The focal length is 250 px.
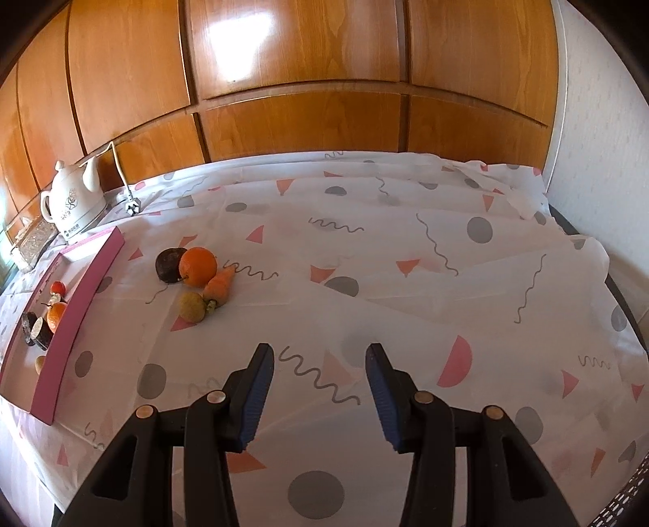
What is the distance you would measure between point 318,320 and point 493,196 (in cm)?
34.0

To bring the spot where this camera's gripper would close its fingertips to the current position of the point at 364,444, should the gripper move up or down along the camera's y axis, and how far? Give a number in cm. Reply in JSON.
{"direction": "down", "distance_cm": 5.7}

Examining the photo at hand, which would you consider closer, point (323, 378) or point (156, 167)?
point (323, 378)

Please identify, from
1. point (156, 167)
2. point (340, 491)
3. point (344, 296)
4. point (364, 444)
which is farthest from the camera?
point (156, 167)

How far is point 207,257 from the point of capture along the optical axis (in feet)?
0.71

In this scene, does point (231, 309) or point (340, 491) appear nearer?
point (340, 491)

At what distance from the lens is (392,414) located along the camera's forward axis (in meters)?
0.07

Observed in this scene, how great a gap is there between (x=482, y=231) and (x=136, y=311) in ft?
1.21

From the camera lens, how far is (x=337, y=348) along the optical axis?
17.3 cm

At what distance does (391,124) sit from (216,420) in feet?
1.57

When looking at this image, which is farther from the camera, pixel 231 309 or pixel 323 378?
pixel 231 309

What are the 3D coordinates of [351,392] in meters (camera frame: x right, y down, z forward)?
(0.020, 0.069, 0.147)

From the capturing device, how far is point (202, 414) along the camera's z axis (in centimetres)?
6.5

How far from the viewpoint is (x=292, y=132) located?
0.39 metres

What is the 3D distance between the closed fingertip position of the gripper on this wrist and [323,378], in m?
0.04

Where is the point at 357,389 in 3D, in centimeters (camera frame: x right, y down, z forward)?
(2.4, 6.8, 14.8)

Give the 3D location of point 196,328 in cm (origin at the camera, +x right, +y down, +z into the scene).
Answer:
(-10.3, 3.9, 18.9)

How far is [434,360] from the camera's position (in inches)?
6.07

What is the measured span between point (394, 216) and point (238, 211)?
0.20 meters

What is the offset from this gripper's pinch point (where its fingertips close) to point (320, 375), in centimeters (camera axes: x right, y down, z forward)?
(0.0, 2.6, 2.9)

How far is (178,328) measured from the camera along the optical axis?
0.622 feet

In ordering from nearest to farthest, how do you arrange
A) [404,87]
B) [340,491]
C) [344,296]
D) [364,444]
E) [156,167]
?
[340,491], [364,444], [344,296], [404,87], [156,167]

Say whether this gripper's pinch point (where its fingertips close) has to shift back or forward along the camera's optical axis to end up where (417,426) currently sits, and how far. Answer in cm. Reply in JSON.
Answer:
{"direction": "back", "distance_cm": 6.3}

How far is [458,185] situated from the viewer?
0.36 meters

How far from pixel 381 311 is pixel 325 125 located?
0.36 meters

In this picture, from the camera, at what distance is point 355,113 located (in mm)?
363
